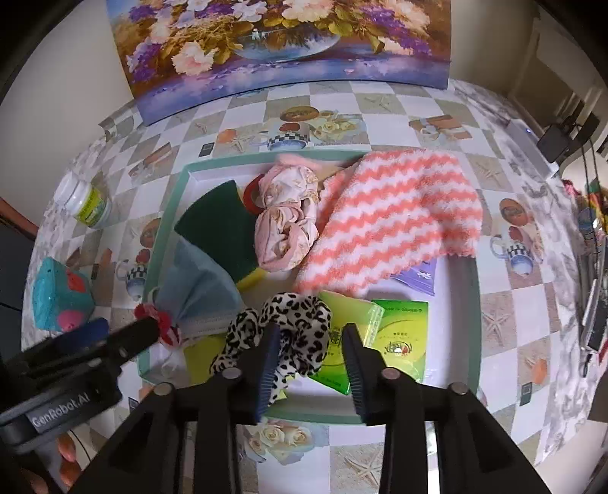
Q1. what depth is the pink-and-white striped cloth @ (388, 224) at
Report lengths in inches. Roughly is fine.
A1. It's about 7 inches away.

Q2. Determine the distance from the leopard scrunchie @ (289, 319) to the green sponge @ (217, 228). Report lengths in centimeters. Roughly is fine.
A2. Just about 11 centimeters.

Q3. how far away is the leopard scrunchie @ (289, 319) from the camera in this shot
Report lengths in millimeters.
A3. I'd say 137 millimeters.

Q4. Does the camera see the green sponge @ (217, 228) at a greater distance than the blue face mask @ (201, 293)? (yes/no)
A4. Yes

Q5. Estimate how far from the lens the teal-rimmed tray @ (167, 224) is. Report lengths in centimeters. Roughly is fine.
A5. Approximately 21 centimeters.

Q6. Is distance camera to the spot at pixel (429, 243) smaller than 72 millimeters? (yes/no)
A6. No

